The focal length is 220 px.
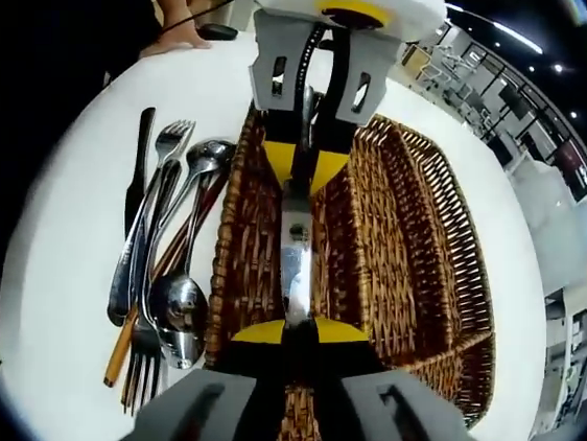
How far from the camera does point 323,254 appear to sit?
20.9 cm

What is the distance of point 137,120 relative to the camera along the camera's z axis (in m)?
0.248

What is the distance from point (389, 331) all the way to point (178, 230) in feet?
0.756

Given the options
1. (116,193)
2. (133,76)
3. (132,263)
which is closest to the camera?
(132,263)

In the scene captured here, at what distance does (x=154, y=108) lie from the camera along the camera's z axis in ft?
0.857

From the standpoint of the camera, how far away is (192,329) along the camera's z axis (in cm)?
14.9

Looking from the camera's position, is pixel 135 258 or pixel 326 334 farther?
pixel 135 258

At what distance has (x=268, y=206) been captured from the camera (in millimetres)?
208

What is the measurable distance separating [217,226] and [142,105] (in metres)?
0.273

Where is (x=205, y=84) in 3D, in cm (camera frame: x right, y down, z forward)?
(-17.5, -26.9, 35.0)

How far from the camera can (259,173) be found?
8.77 inches

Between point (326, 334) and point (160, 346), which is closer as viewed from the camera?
point (326, 334)

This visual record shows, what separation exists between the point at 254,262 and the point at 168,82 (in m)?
0.406

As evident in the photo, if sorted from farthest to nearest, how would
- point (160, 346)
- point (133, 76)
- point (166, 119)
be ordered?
point (133, 76)
point (166, 119)
point (160, 346)

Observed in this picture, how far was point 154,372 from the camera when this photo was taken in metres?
0.120

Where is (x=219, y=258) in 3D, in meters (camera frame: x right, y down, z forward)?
(-0.050, 0.026, 0.143)

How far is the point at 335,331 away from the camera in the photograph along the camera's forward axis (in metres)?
0.098

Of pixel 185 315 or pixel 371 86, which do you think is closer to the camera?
pixel 371 86

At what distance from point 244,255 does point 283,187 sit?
64mm

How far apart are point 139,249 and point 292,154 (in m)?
0.161

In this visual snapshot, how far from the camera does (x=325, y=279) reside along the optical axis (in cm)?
19.7

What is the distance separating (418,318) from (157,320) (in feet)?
0.844

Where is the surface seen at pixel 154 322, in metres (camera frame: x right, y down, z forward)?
(-0.115, 0.083, 0.140)
